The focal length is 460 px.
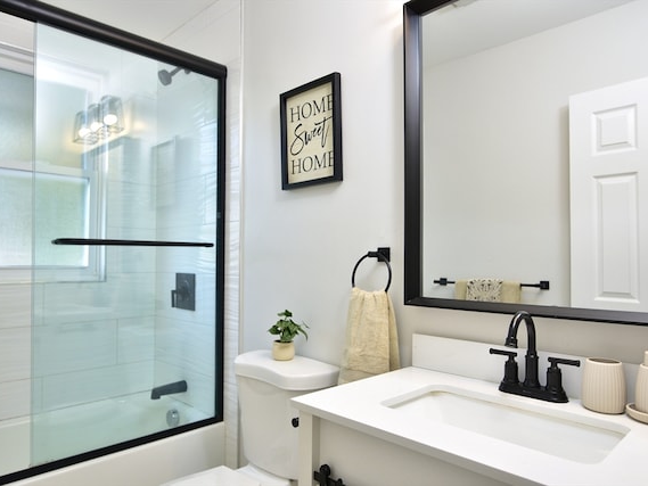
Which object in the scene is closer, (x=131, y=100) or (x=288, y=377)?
(x=288, y=377)

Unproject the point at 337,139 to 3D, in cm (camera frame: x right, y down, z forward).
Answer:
(5, -36, 158)

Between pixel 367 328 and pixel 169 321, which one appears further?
pixel 169 321

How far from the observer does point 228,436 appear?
6.72 feet

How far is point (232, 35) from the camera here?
2.14 m

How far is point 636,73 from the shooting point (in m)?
0.99

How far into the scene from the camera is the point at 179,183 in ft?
6.69

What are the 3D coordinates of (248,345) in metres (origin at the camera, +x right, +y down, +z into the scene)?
(-0.33, 0.45, 2.02)

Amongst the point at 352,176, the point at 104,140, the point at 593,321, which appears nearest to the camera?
the point at 593,321

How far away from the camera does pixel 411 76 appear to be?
136cm

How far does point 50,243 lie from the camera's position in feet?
5.50

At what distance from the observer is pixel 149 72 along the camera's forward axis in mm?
1950

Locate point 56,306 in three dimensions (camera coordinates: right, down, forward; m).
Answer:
(-0.99, 0.24, 1.70)

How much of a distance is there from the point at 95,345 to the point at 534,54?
1.81m

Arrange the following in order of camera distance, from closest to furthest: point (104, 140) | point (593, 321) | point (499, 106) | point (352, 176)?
point (593, 321) → point (499, 106) → point (352, 176) → point (104, 140)

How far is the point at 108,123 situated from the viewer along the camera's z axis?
1.89 meters

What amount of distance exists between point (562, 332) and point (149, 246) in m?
1.57

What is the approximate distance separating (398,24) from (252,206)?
967mm

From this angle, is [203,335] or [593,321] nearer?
[593,321]

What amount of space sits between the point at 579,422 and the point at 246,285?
143cm

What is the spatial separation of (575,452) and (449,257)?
1.86 ft

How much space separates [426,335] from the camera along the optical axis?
4.35ft

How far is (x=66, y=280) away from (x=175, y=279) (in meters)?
0.44
